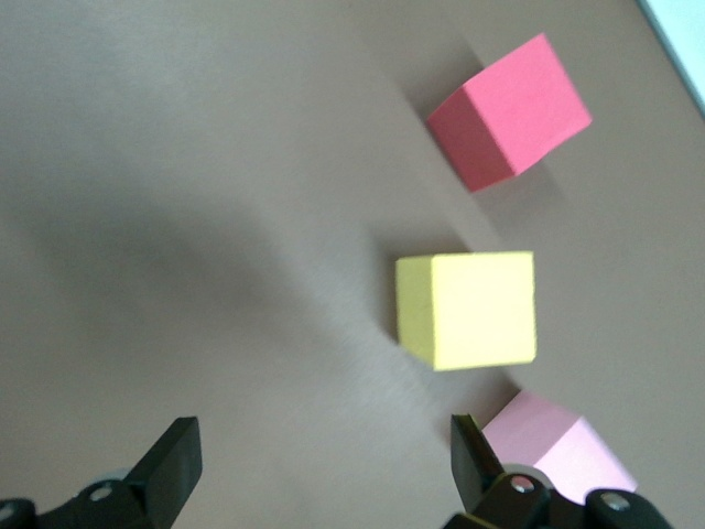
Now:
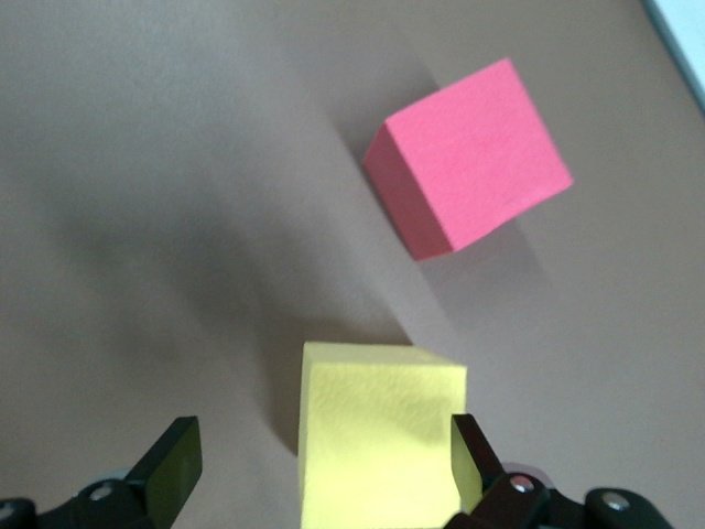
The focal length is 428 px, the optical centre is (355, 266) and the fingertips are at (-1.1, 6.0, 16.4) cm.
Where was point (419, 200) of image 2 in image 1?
[486, 141]
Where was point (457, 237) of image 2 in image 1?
[518, 164]
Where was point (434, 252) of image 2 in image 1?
[493, 181]
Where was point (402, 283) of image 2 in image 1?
[462, 209]
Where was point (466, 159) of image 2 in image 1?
[520, 108]
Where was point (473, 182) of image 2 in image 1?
[525, 124]
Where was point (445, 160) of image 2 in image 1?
[506, 110]
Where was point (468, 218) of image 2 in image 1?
[525, 150]
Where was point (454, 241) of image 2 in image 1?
[516, 168]
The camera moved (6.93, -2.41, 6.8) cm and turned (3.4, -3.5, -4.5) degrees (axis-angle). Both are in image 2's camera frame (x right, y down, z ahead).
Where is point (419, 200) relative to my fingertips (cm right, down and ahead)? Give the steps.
Match in image 1: (486, 141)
Lens distortion: small
Without the rotation = (486, 141) rotated by (-3.4, 3.5, 4.5) degrees = (522, 177)
Disparity in x = 522 − 419 = 103 px
Pixels from centre = 522 − 355 = 167 px
Depth = (focal length × move right − pixels from centre × move ahead) / disparity = (428 × 6.93 − 167 × 6.8) / 103 = (2966.04 − 1135.6) / 103 = 1830.44 / 103 = 17.8 cm
Right of the camera = (x − centre x) × depth / focal length = (419 − 355) × 17.8 / 428 = 2.7 cm
Down from the camera = (y − centre y) × depth / focal length = (200 − 266) × 17.8 / 428 = -2.7 cm
Offset = (right, down, depth) − fingertips = (2.7, -2.7, 17.8) − (-1.1, 6.0, 16.4) = (3.8, -8.7, 1.4) cm
Would closing now pinch that exact spot? no
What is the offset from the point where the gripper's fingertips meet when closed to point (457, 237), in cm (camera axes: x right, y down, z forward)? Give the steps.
Match in image 1: (518, 164)
Lens distortion: small
Without the rotation = (518, 164) rotated by (-3.4, 3.5, 4.5) degrees = (553, 202)
Disparity in x = 553 − 457 = 96 px
Pixels from centre = 553 − 355 = 198 px
Depth = (focal length × move right − pixels from centre × move ahead) / disparity = (428 × 6.93 − 198 × 6.8) / 96 = (2966.04 − 1346.4) / 96 = 1619.64 / 96 = 16.9 cm
Right of the camera = (x − centre x) × depth / focal length = (457 − 355) × 16.9 / 428 = 4.0 cm
Down from the camera = (y − centre y) × depth / focal length = (237 − 266) × 16.9 / 428 = -1.1 cm
Offset = (right, down, depth) − fingertips = (4.0, -1.1, 16.9) − (-1.1, 6.0, 16.4) = (5.1, -7.1, 0.5) cm
Would closing now pinch that exact spot? no
